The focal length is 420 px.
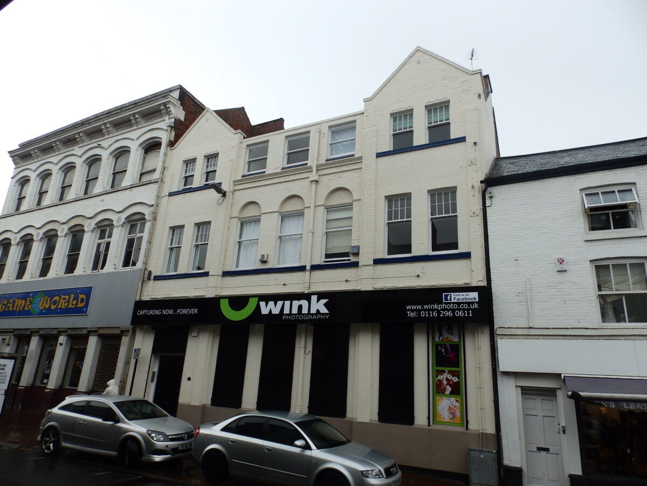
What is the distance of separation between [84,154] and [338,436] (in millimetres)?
20735

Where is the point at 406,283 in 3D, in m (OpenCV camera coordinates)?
(2.44, 1.19, 12.38)

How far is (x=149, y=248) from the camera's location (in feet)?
58.5

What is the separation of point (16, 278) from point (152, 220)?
10.4 metres

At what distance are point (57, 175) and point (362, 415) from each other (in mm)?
21243

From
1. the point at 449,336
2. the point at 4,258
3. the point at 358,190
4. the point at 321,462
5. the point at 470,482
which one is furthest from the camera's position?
the point at 4,258

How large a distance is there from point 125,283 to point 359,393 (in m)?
11.3

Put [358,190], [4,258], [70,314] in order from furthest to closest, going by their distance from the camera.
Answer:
[4,258] > [70,314] > [358,190]

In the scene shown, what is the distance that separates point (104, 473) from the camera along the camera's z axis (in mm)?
9633

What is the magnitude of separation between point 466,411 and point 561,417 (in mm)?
2113

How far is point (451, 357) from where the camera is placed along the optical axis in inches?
450

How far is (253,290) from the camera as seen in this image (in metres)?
14.9

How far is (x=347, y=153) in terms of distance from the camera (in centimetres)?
1539

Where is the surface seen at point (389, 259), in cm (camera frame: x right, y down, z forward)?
(200, 50, 1286)

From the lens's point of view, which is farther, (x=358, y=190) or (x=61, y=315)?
(x=61, y=315)

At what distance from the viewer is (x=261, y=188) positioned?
16281mm

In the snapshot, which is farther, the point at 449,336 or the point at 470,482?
the point at 449,336

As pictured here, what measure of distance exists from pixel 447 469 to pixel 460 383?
6.82ft

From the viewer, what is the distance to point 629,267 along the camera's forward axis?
33.7ft

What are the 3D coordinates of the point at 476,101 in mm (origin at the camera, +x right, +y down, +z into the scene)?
(4836, -4478, 13344)

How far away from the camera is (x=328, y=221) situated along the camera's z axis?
14.8 m

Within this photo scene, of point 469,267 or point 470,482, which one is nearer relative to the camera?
point 470,482

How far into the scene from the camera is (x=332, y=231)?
1454cm
